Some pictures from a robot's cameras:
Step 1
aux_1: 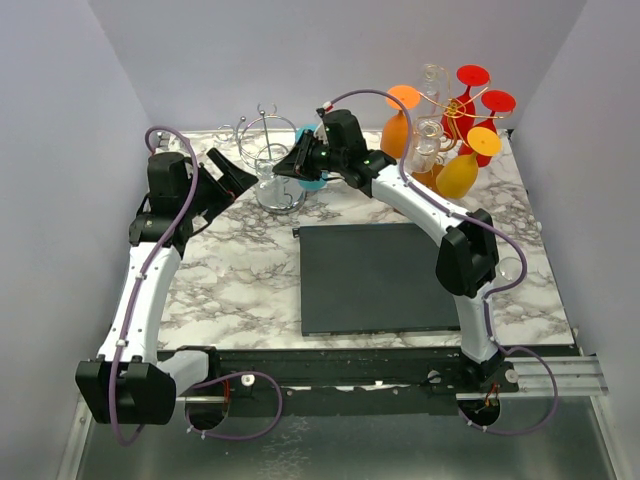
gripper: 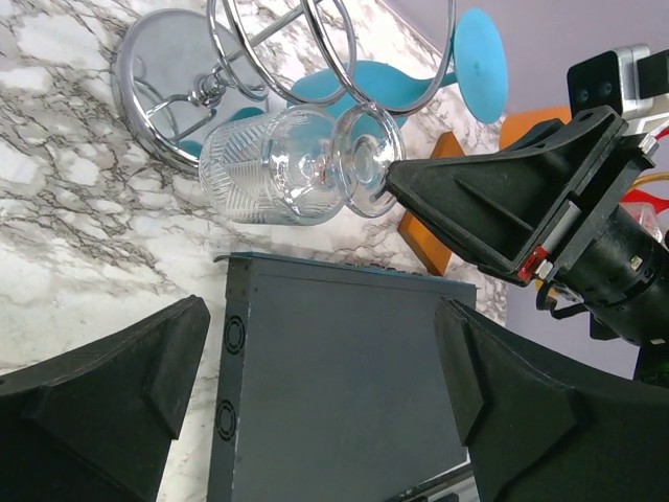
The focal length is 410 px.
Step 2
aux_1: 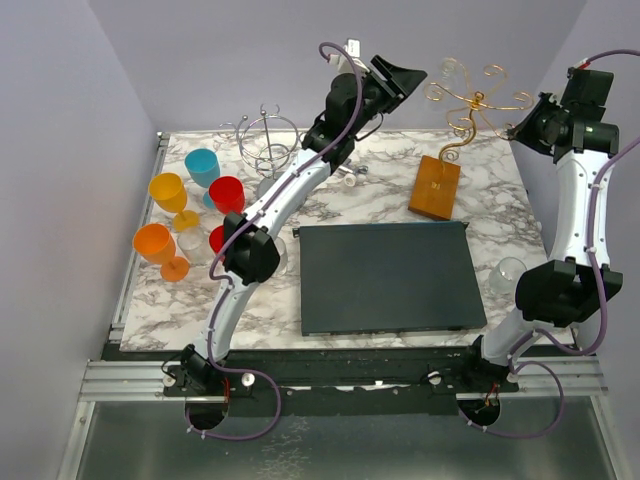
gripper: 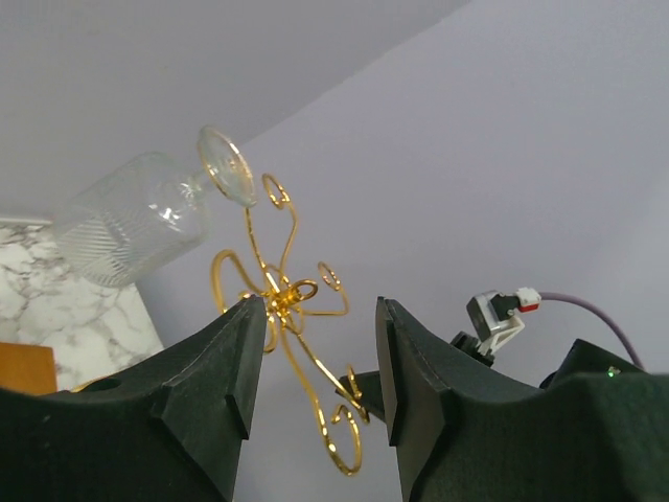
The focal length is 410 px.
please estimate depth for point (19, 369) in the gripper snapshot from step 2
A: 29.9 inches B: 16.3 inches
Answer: B
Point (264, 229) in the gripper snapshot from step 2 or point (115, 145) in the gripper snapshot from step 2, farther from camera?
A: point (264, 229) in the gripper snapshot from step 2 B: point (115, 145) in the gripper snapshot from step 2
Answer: A
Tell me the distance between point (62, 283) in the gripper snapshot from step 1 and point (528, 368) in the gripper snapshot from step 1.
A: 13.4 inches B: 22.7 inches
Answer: A
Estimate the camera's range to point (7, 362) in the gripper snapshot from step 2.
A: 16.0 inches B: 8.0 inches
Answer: A
